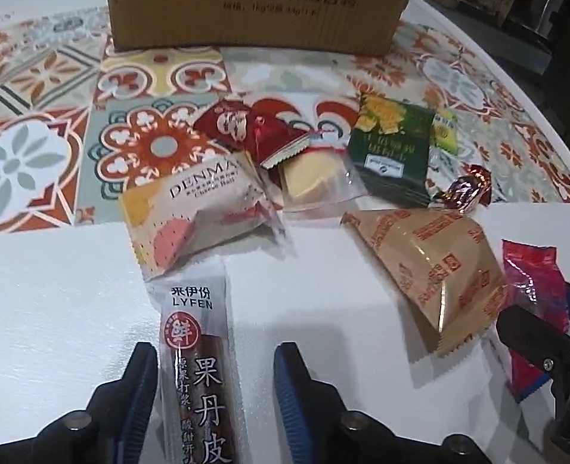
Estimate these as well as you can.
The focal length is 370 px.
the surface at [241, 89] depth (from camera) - 23.3 centimetres
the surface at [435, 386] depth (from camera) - 14.7 centimetres
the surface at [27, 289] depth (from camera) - 13.0 centimetres
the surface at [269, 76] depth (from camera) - 24.9 centimetres
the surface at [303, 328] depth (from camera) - 14.9 centimetres
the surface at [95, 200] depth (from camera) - 16.2 centimetres
